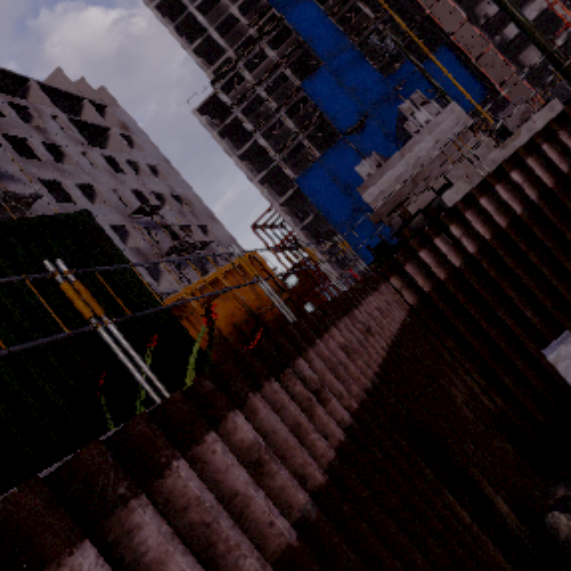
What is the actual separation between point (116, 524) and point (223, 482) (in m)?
1.04

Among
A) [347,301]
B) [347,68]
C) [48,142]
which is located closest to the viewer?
[347,301]

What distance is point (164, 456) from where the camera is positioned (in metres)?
3.89

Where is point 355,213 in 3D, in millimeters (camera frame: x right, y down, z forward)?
(8407, -8576, 74061)

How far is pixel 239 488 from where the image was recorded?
4.30 meters

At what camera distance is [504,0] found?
15708 mm

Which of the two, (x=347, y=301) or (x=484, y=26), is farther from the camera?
(x=484, y=26)

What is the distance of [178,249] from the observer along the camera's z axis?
5155 cm

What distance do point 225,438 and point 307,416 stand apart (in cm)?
156

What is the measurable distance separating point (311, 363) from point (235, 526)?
337 cm

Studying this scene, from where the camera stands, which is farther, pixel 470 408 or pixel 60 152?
pixel 60 152

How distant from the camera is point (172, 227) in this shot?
57435 mm

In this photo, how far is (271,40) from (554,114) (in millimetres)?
67662

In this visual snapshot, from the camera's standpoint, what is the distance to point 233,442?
15.6ft

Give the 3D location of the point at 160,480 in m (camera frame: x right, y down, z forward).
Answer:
(-0.68, 1.09, 3.83)

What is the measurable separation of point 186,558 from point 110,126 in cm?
6405

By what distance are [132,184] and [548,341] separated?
153 feet

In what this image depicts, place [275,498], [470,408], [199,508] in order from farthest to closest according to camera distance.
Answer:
[470,408] → [275,498] → [199,508]

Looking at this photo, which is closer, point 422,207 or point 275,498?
point 275,498

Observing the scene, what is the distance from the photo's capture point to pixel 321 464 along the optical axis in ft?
18.6

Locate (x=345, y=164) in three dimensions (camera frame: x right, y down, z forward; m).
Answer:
(7.22, -14.44, 73.81)

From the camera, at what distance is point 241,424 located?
4.84 m

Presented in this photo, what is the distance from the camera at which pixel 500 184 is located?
15.2m
